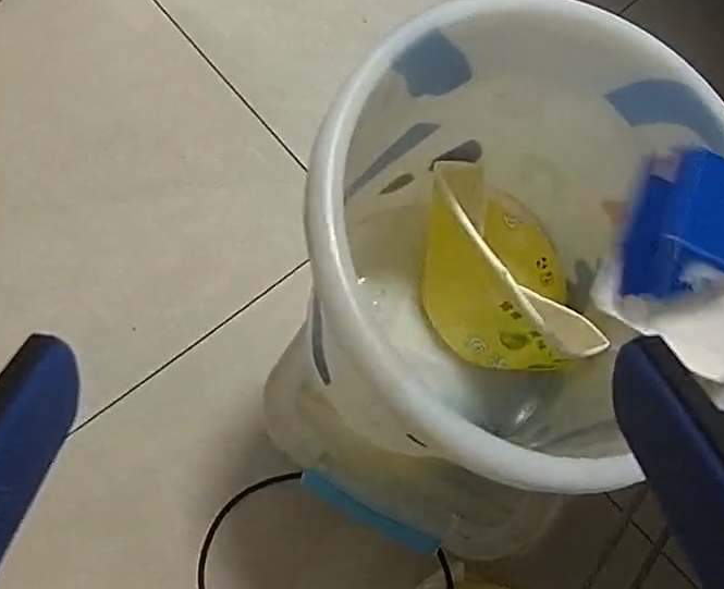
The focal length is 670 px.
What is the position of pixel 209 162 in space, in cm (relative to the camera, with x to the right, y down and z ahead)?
(-12.8, -10.8, 54.1)

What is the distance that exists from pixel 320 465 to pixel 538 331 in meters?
0.14

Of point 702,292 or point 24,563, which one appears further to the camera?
point 24,563

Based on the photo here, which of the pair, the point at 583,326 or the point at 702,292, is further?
the point at 583,326

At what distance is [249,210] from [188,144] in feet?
0.27

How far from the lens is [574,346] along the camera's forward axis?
12.97 inches

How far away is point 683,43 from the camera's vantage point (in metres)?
0.65

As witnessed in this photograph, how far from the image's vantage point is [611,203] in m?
0.32

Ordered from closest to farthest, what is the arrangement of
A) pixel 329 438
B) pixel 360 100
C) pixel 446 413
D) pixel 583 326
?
pixel 446 413
pixel 360 100
pixel 583 326
pixel 329 438

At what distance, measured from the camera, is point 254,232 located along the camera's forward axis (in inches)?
20.83

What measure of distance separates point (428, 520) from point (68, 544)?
0.27 m

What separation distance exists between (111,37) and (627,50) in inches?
19.43

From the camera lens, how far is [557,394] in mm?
361

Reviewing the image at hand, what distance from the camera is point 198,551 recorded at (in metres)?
0.45

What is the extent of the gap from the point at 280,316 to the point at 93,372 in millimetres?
151

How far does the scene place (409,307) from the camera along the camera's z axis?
38.2 centimetres

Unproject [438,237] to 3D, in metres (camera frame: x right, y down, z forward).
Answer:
(0.041, -0.030, 0.360)

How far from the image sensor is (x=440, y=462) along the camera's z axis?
364mm

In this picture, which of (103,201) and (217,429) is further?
(103,201)

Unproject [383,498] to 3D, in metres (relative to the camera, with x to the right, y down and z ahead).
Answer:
(0.012, 0.114, 0.361)

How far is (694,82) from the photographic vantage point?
245 millimetres

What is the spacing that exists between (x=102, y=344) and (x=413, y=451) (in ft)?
0.90

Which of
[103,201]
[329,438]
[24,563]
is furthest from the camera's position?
[103,201]
